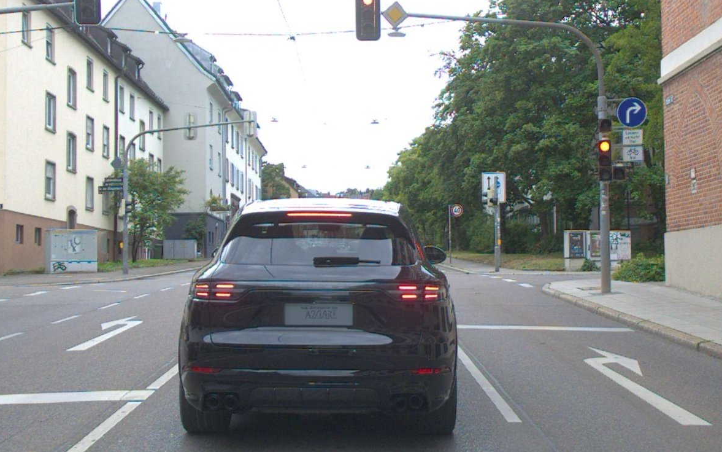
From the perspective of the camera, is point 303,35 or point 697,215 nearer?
point 697,215

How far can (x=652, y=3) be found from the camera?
26.0m

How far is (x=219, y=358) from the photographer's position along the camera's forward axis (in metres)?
6.49

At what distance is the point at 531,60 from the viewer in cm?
4322

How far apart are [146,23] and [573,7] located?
119ft

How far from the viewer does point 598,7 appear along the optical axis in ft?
152

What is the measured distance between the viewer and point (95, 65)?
51.3 metres

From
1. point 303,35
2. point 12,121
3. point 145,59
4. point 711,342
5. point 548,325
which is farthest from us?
point 145,59

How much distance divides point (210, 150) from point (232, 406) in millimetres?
66168

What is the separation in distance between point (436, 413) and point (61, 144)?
41.4 meters

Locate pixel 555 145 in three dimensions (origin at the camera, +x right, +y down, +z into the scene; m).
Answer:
(8.95, -3.51, 45.31)

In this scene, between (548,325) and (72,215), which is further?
(72,215)

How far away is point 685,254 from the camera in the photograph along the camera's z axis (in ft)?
64.8

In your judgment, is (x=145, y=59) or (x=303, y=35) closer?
(x=303, y=35)

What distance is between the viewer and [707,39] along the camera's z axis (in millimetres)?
18368

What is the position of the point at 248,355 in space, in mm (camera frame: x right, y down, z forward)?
(-721, 796, 6400)

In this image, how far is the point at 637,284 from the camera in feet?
71.7

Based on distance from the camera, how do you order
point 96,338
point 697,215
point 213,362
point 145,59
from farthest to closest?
point 145,59 → point 697,215 → point 96,338 → point 213,362

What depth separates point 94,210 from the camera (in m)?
50.8

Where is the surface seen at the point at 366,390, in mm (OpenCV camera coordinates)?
(35, 1007, 6358)

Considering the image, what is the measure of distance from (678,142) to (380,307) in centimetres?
1518

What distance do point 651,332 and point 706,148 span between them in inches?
221

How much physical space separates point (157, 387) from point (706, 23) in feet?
44.3
